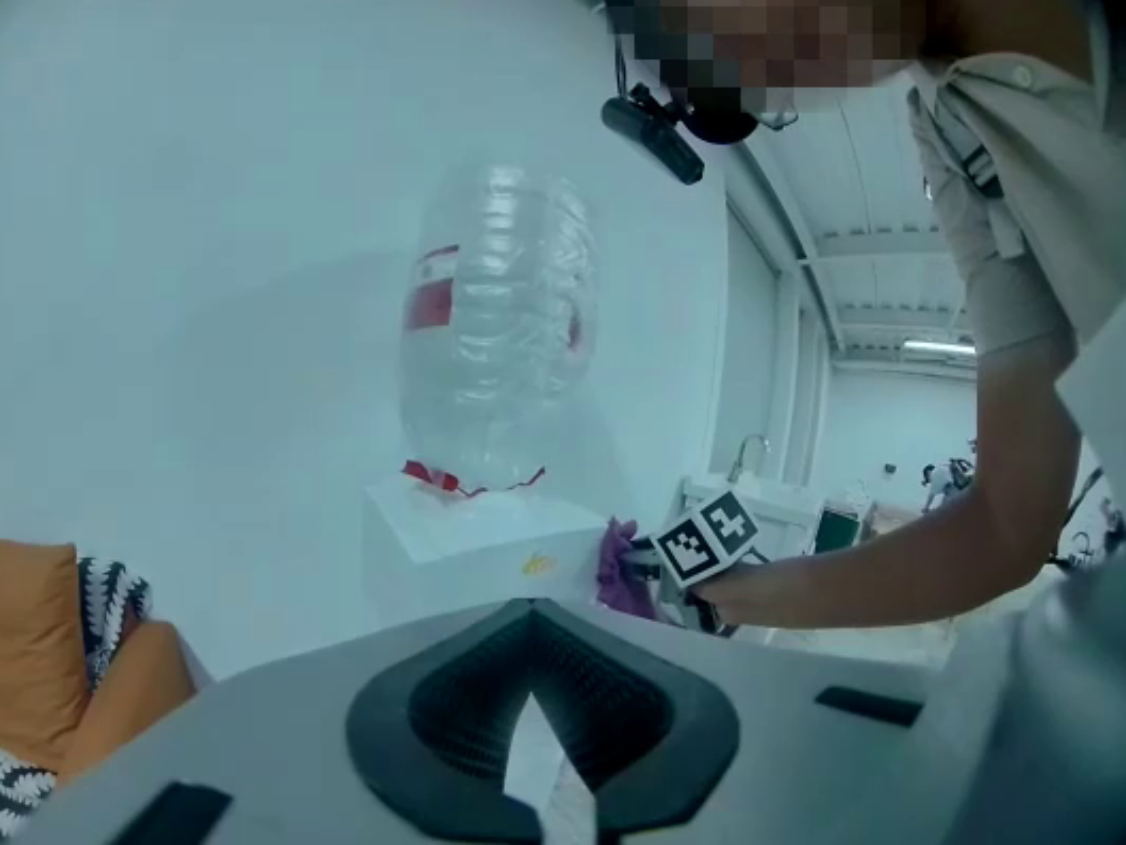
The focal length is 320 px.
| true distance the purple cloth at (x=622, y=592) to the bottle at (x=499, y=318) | 40.4 cm |
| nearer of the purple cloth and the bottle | the bottle |
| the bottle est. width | 25.1 cm |
